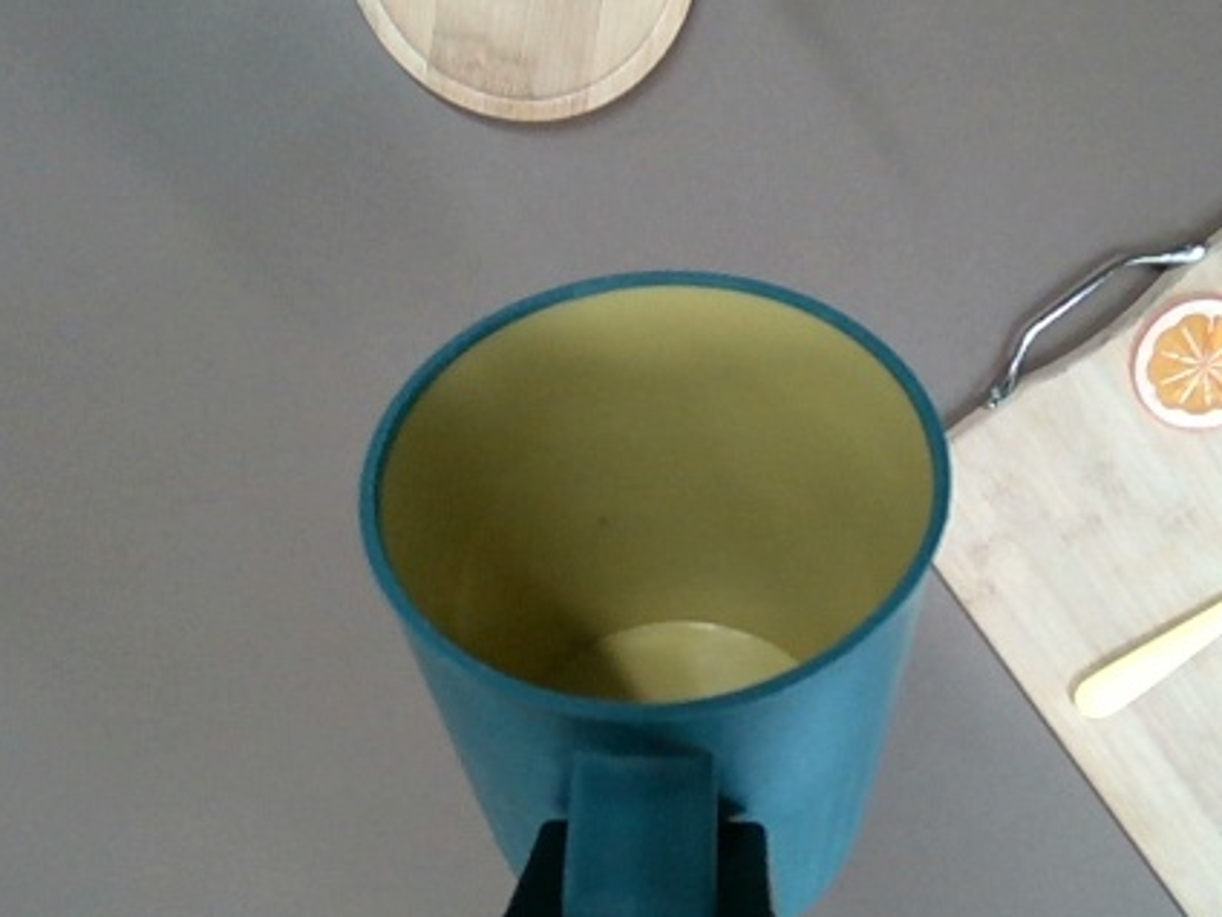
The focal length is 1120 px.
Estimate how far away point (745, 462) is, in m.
0.200
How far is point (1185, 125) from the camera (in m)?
0.478
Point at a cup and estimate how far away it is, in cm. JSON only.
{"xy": [658, 497], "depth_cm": 21.0}
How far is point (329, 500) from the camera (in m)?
0.487
